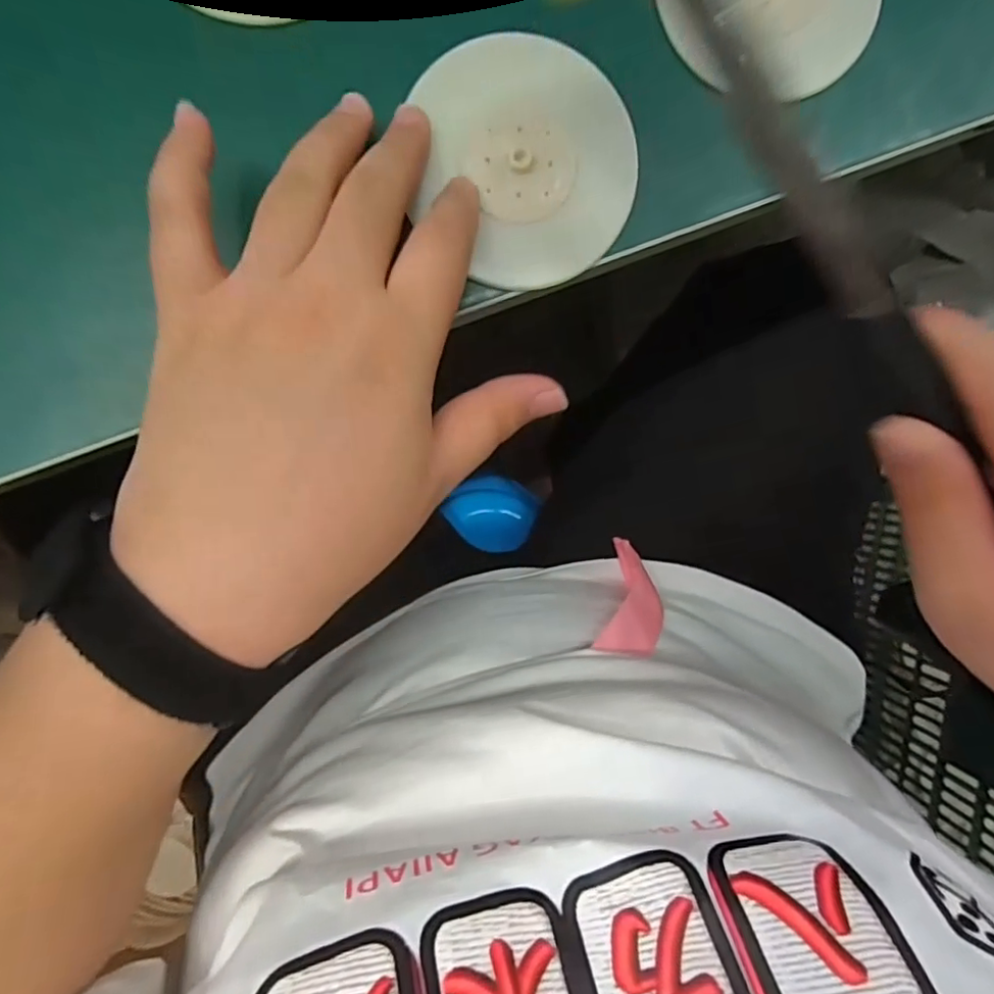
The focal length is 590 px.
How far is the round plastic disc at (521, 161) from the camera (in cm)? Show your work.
Edges: (521, 32), (521, 292)
True size ≈ 9.5 cm
Size in the image = 292 − 32 = 260 px
Depth = focal length × true size ÷ size in the image = 590 × 9.5 ÷ 260 = 21.6 cm
